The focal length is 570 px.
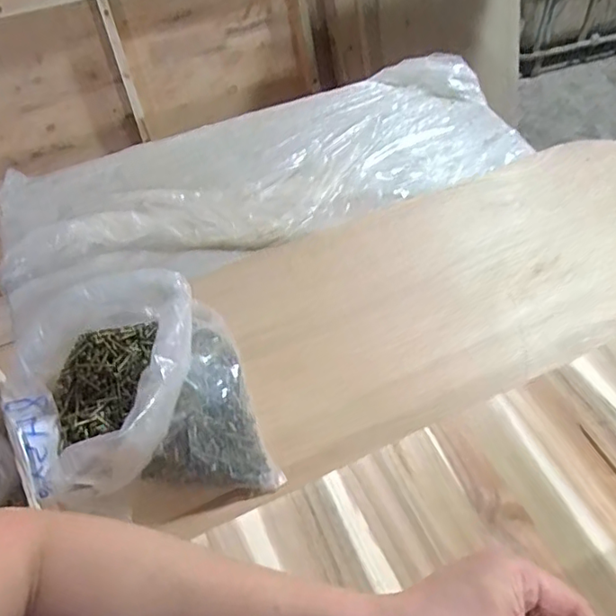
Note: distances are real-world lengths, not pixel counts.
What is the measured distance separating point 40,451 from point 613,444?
513 mm

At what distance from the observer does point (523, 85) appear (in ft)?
7.14

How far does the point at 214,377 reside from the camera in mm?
527

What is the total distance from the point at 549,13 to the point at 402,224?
5.793ft

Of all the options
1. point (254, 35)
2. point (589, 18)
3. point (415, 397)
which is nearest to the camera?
point (415, 397)

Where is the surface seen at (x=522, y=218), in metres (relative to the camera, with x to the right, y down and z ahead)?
(0.271, -0.114, 0.732)

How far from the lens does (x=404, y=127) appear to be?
0.93 metres

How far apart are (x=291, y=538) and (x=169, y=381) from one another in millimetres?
172

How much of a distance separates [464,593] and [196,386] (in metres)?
0.29

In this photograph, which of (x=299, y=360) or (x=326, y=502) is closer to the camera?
(x=326, y=502)

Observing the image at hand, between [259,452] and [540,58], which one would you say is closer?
[259,452]

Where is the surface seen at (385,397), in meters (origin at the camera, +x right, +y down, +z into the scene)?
(0.079, 0.092, 0.594)

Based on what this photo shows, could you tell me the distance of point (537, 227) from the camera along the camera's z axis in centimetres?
72.2

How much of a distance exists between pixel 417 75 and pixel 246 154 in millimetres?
353

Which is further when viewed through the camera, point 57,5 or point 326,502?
point 57,5

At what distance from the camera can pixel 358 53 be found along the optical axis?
1386 millimetres

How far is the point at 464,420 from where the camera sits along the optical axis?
22.00 inches

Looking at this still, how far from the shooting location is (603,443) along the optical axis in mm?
535

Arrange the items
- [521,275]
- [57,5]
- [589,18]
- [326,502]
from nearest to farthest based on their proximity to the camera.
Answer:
[326,502] → [521,275] → [57,5] → [589,18]

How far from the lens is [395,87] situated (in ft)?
3.29

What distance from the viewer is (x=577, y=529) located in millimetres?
495

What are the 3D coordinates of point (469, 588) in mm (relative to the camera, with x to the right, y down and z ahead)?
(83, 144, 300)

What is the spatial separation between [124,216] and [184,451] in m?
0.41
